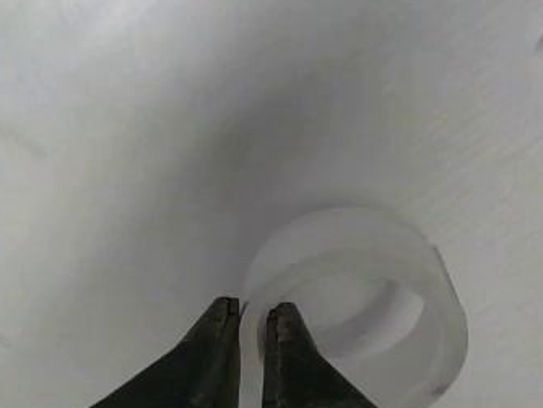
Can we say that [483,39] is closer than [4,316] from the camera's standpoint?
Yes

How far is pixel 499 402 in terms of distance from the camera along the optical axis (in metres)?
0.212

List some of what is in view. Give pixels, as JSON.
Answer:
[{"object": "white tape ring", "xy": [377, 316]}]

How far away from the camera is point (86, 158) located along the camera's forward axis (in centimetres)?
17.5

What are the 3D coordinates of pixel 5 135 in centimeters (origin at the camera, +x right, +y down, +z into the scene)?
(-7.1, -1.8, 17.2)

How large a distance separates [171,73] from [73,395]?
108 millimetres

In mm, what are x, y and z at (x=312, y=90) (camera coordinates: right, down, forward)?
(11, -30, 172)

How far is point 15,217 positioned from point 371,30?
0.110 metres

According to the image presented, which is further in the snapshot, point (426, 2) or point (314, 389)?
point (426, 2)

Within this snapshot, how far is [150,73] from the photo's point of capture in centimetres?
16.8

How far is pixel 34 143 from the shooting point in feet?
0.568

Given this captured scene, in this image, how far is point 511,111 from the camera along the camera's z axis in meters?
0.177

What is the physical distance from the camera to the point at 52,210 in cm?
18.0

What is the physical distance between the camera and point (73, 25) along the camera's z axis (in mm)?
163

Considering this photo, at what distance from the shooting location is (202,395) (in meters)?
0.086

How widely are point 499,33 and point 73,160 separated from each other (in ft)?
0.389

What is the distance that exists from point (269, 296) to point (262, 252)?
14 mm
